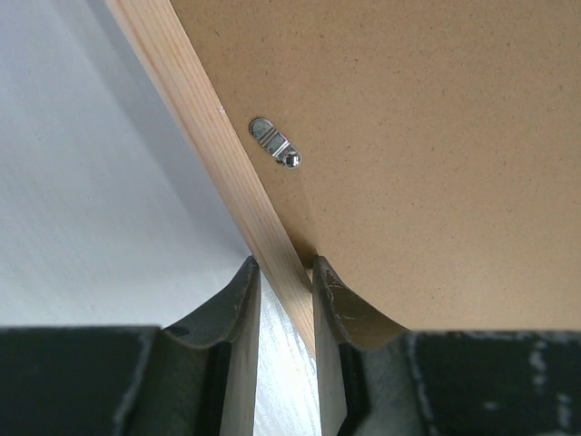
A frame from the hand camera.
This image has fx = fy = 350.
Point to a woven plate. I can't spot any woven plate.
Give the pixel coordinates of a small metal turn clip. (275, 143)
